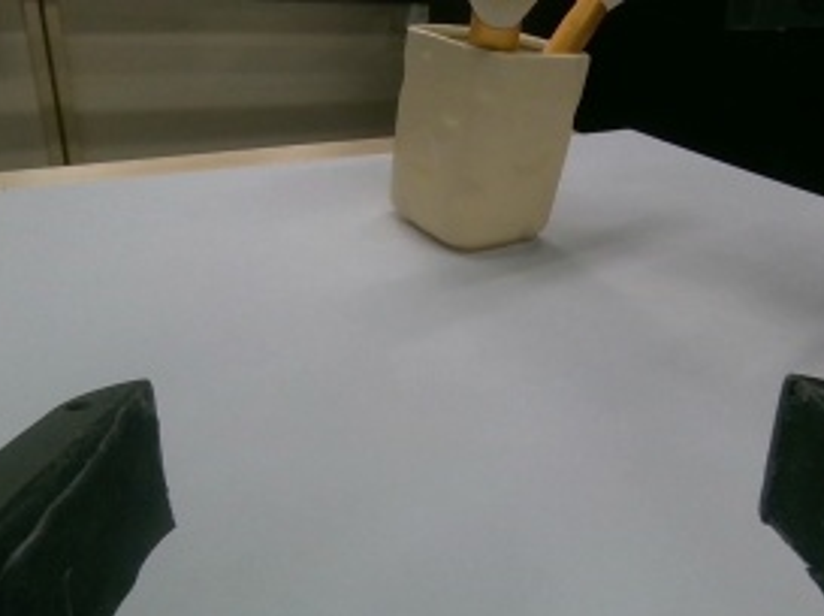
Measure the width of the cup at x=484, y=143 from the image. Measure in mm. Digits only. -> 96
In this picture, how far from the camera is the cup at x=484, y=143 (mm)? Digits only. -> 341
